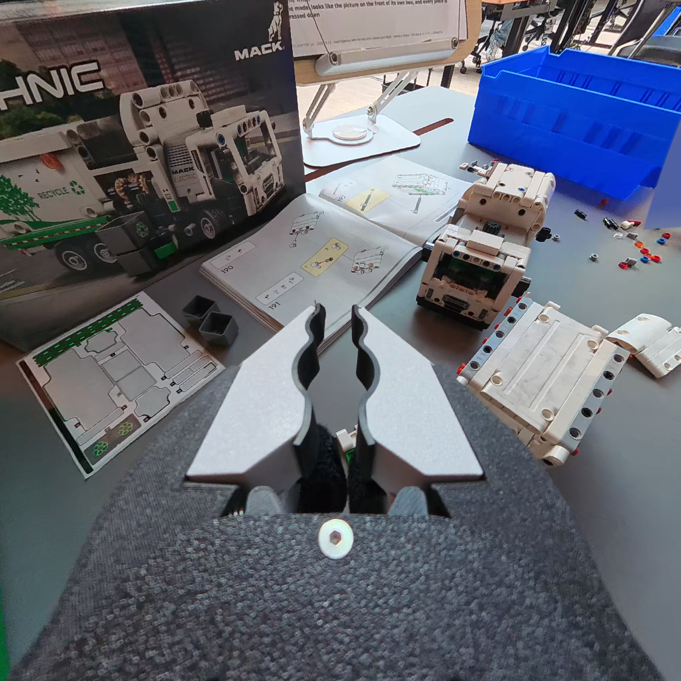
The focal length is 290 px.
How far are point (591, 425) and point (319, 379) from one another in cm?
21.9

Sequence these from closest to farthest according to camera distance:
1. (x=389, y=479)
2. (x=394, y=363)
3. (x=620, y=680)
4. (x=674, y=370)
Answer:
(x=620, y=680) < (x=389, y=479) < (x=394, y=363) < (x=674, y=370)

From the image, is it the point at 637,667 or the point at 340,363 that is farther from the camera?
the point at 340,363

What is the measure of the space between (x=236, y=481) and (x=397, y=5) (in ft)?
1.817

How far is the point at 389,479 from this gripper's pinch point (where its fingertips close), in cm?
9.6

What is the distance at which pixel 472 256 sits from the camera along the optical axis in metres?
0.227

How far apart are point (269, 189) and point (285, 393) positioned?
342 millimetres

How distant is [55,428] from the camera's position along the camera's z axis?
221 mm

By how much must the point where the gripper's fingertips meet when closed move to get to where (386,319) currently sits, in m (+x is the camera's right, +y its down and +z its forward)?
(0.046, -0.007, 0.132)

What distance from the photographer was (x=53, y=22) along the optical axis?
0.575 ft

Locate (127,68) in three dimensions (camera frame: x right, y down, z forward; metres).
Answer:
(-0.155, -0.198, 0.208)

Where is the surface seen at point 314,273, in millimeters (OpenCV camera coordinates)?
(-29, -73, 313)

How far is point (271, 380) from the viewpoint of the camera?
90mm

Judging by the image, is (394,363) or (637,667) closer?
(637,667)

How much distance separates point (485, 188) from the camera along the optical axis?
0.791 ft

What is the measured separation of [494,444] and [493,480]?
1.0 cm

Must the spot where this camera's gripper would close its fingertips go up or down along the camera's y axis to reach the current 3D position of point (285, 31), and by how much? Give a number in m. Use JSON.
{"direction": "up", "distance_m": 0.276}

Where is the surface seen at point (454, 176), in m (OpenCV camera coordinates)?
(0.179, -0.257, 0.447)

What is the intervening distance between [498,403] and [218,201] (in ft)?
1.082

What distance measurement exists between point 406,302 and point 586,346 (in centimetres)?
15.0

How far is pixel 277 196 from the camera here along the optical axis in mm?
366

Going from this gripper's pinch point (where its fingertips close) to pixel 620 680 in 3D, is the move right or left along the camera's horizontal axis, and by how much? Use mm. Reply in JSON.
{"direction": "right", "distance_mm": 37}

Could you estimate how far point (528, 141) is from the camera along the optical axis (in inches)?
17.73

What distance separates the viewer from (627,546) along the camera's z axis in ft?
0.588

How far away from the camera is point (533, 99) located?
41.3 cm

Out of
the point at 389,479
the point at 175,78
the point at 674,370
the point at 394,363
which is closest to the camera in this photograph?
the point at 389,479
